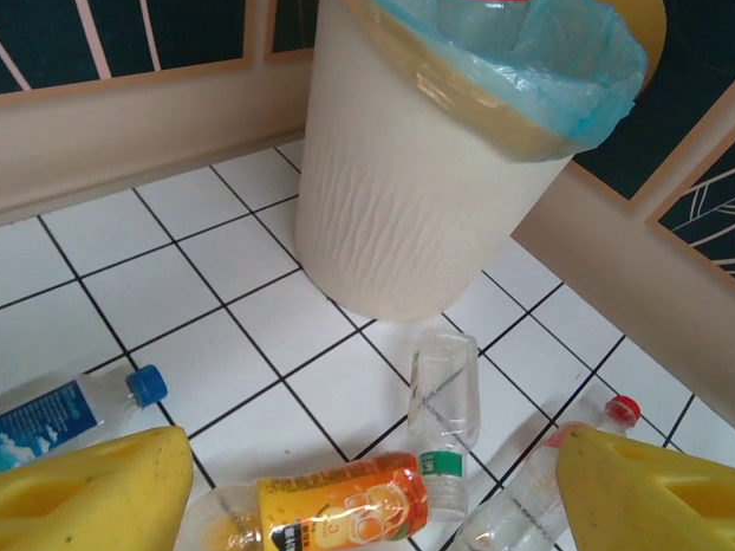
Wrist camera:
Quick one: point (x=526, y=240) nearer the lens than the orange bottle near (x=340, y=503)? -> nope
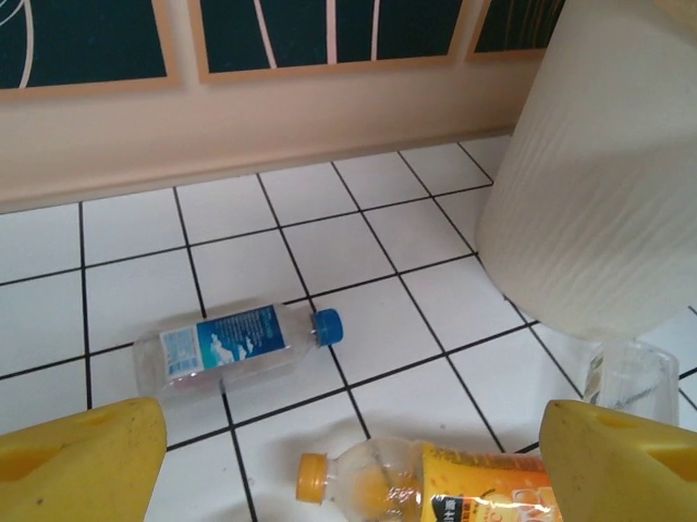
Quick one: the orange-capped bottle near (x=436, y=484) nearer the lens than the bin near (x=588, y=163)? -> yep
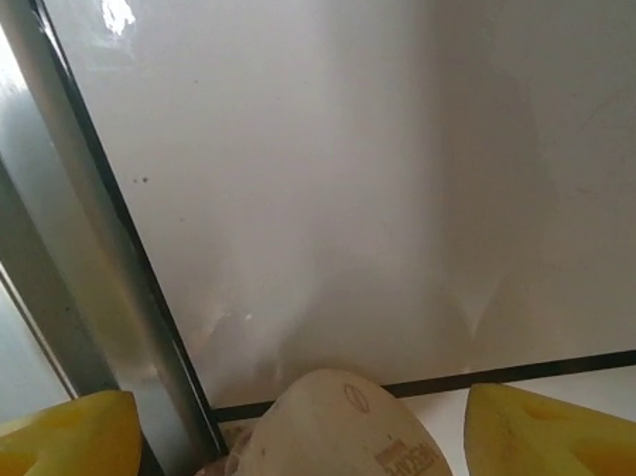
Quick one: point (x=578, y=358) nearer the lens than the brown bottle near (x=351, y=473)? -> nope
